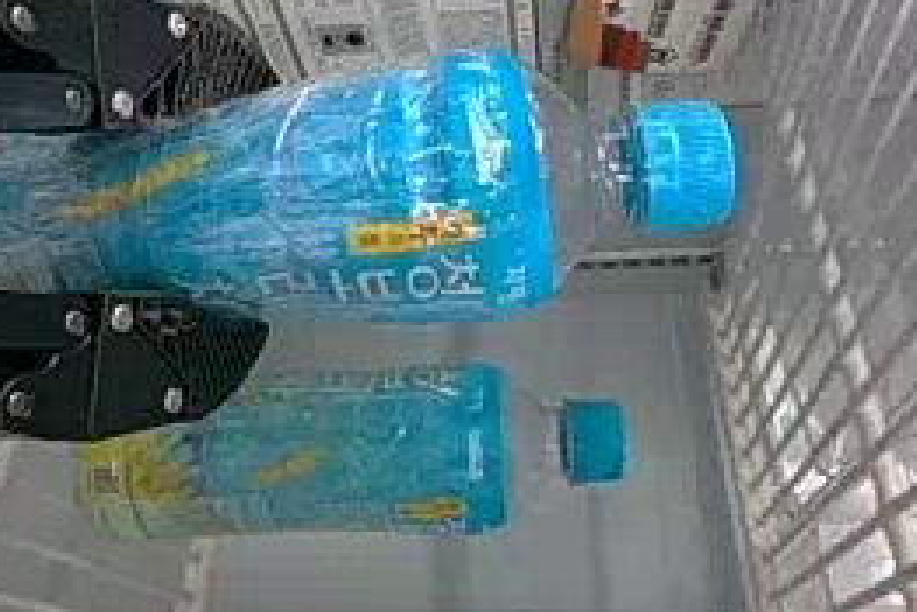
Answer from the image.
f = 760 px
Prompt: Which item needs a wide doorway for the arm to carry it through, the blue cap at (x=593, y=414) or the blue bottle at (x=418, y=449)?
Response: the blue bottle

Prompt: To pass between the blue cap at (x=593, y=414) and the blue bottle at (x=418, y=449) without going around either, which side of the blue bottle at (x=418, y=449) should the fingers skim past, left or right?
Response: right

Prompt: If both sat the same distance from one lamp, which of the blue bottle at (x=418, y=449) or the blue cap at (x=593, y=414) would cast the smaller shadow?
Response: the blue cap

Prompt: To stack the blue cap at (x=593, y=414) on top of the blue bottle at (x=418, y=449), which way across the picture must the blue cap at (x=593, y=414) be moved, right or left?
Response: left

